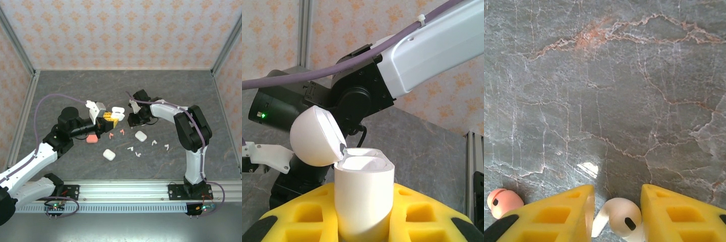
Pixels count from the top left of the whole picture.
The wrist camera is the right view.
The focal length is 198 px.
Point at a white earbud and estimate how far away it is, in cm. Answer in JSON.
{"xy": [623, 215], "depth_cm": 8.8}
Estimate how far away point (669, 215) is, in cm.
6.9
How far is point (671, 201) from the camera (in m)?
0.07
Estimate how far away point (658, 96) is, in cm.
8.4
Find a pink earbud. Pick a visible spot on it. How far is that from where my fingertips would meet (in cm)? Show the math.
Where the fingertips would meet: at (618, 193), depth ≈ 9.3 cm
Pink earbud: at (502, 200), depth ≈ 10.7 cm
Forward = object depth - fingertip depth = 10.7 - 9.3 = 1.4 cm
Right of the fingertips ≈ -6.4 cm
Down from the fingertips ≈ 1.0 cm
Straight-line distance = √(forward² + right² + down²) = √(1.4² + (-6.4)² + 1.0²) = 6.6 cm
